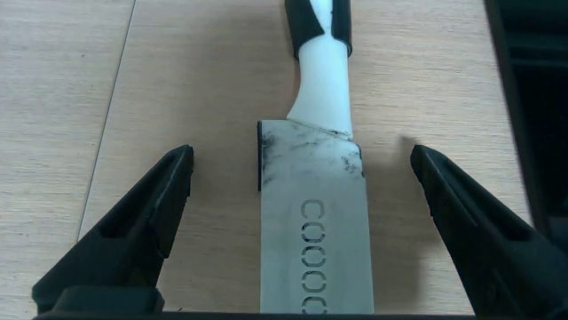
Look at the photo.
Q: Looking at this photo, what's the depth of pixel column 133, row 220, in centimeters?
A: 8.1
Q: What distance is the knife at pixel column 313, row 240 from the camera at, in centimeters?
A: 10.5
Q: Looking at this photo, what's the depth of pixel column 504, row 254, in centimeters?
A: 7.1
Q: Between pixel column 390, row 237 and pixel column 19, row 15, which is nearer the lens?
A: pixel column 390, row 237
Q: How far from the camera would you say pixel column 319, row 116 is, in centimeters?
A: 11.9
Q: Q: distance between the knife at pixel column 313, row 240 and pixel column 133, row 220, in centimeters?
A: 5.9
